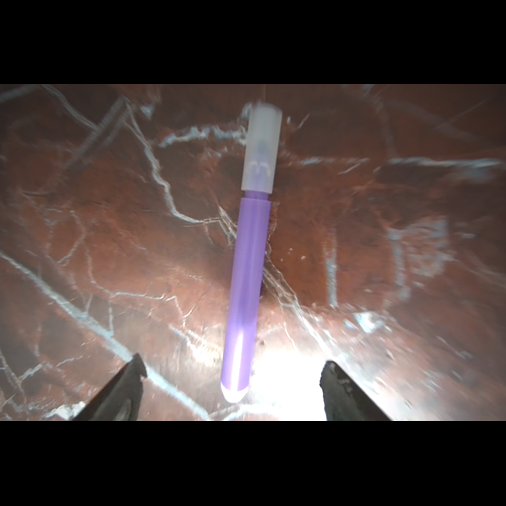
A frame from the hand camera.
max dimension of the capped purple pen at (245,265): 139 mm
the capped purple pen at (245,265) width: 15 mm
